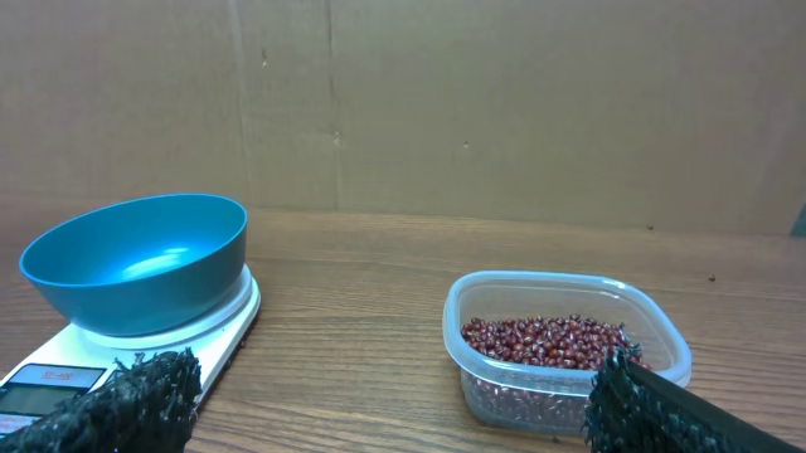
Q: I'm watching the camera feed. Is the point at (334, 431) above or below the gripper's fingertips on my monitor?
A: Below
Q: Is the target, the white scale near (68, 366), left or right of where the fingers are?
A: Left
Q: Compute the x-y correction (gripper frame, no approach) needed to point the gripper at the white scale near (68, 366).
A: Left by 25.8cm, down by 16.1cm
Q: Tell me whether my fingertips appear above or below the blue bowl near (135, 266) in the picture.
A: Below
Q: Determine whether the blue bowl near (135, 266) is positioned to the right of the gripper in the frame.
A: No
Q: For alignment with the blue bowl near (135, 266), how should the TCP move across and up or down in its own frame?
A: Left by 26.4cm, down by 13.4cm
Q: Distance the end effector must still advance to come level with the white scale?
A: Approx. 16.7cm
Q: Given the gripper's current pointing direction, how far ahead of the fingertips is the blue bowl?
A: Approx. 27.6cm
